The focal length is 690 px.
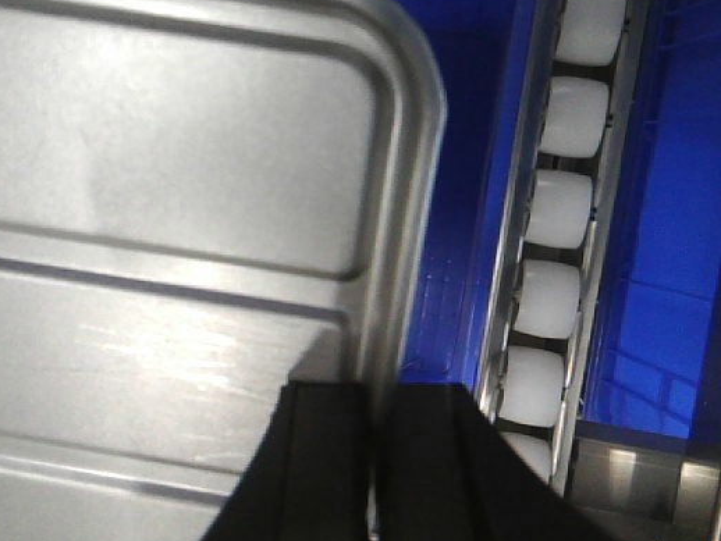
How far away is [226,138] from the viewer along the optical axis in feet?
0.368

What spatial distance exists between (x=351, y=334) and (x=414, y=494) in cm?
3.5

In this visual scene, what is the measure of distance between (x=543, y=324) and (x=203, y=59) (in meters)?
0.187

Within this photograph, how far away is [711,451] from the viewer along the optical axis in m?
0.244

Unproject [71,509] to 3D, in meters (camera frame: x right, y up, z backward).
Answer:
(-0.056, -0.047, -0.137)

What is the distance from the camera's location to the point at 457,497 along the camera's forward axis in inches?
3.35

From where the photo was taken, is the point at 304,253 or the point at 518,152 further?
the point at 518,152

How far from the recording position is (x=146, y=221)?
0.117 metres

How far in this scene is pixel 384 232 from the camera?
0.112 m

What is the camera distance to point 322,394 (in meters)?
0.105

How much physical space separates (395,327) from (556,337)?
0.169m

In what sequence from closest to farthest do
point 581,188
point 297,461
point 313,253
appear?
point 297,461
point 313,253
point 581,188

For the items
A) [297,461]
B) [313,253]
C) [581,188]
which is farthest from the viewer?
[581,188]

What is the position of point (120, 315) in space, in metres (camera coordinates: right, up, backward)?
(-0.043, -0.008, -0.123)

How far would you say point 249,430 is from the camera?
0.125 m

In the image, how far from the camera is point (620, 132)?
267mm

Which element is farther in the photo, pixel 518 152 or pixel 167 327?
pixel 518 152

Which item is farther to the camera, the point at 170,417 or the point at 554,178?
the point at 554,178

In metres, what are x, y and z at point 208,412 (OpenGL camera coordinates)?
(-0.028, -0.026, -0.127)

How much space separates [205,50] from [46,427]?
0.254 ft

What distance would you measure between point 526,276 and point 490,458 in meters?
0.183

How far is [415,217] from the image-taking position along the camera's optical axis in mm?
110
